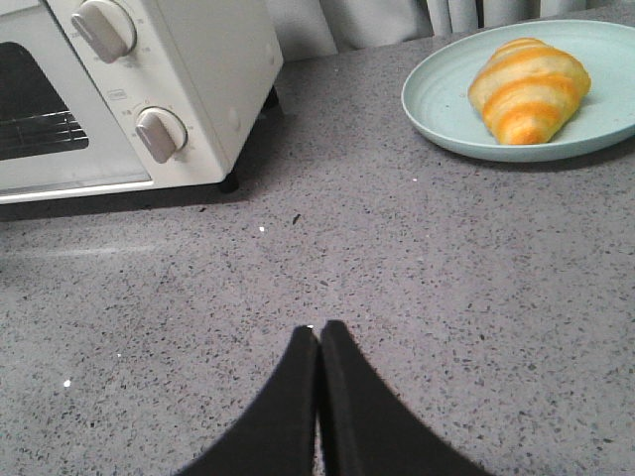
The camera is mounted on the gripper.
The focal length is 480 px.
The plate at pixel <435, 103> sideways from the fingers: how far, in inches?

Something like 4.2 in to the right.

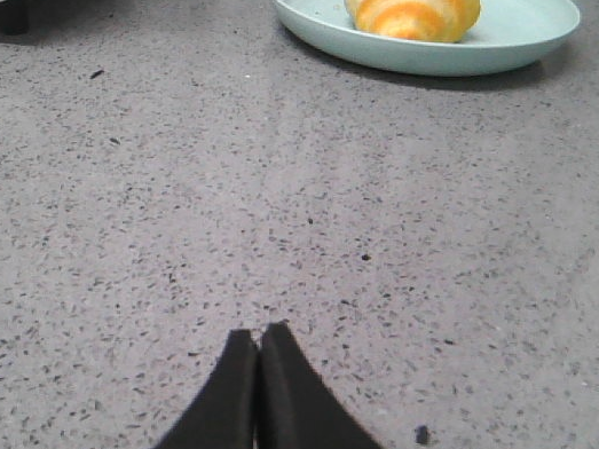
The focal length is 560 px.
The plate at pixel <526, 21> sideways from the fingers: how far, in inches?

Something like 7.3 in to the right.

